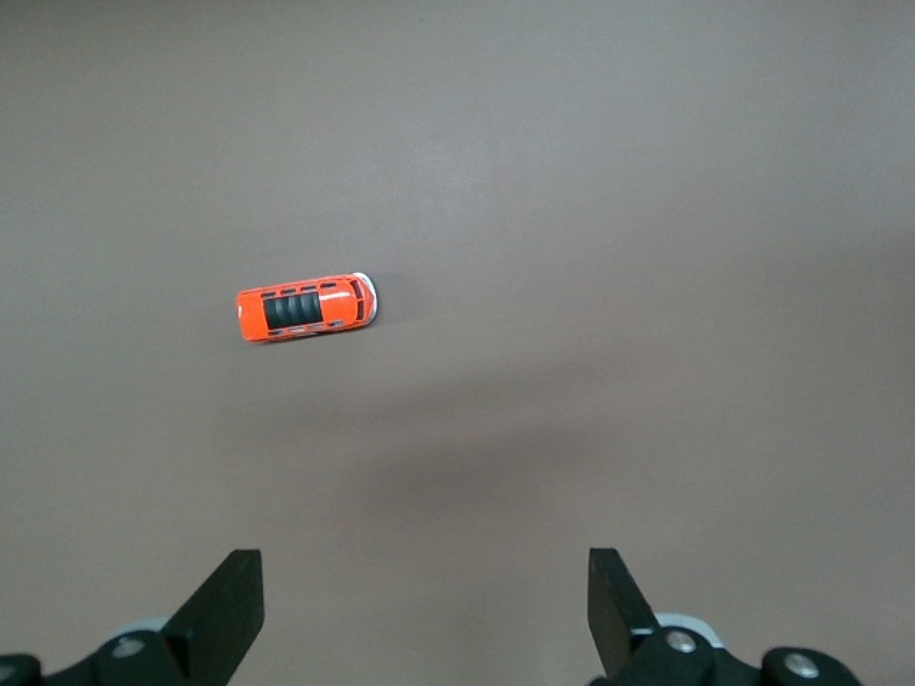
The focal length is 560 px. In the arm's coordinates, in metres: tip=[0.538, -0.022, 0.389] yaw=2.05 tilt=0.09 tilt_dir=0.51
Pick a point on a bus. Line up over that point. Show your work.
Bus: at (306, 309)
Going straight down, the gripper lands at: (450, 340)
Gap right in the picture: about -0.127 m
Gap up in the picture: about 0.040 m
Picture right, in the arm's axes = (cos(yaw), sin(yaw)) = (cos(2.05), sin(2.05)) = (-0.461, 0.887)
Picture up, in the arm's axes = (-sin(yaw), cos(yaw)) = (-0.887, -0.461)
Move = gap right * picture right + gap up * picture up = -0.127 * (-0.461, 0.887) + 0.040 * (-0.887, -0.461) = (0.023, -0.131) m
New position = tip + move = (0.538, -0.022) + (0.023, -0.131) = (0.561, -0.153) m
Distance to move = sqrt(0.023^2 + (-0.131)^2) = 0.133 m
Lined up to begin with (within 0.02 m)? 0.133 >= 0.02, so no
